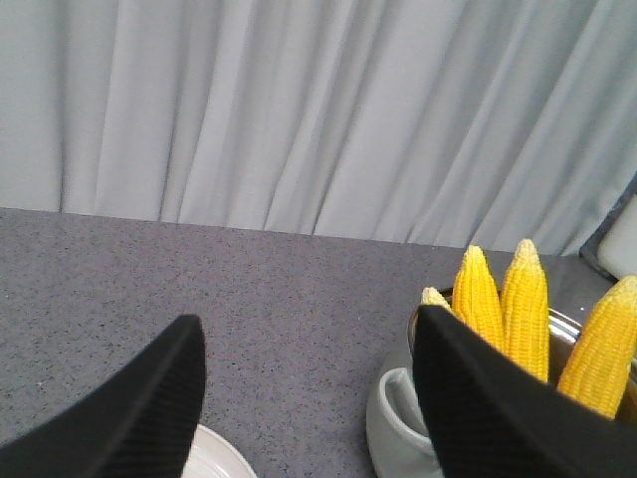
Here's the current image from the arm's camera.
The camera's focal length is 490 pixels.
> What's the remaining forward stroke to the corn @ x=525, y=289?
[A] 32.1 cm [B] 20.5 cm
[A] 32.1 cm
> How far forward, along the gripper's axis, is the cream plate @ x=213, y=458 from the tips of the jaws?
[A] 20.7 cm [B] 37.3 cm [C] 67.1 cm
[A] 20.7 cm
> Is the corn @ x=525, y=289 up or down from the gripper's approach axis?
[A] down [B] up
[A] down
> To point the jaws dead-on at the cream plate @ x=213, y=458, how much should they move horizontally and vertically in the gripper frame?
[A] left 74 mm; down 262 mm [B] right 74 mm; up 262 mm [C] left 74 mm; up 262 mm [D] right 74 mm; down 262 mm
[A] left 74 mm; down 262 mm
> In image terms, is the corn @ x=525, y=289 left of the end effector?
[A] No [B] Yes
[A] No
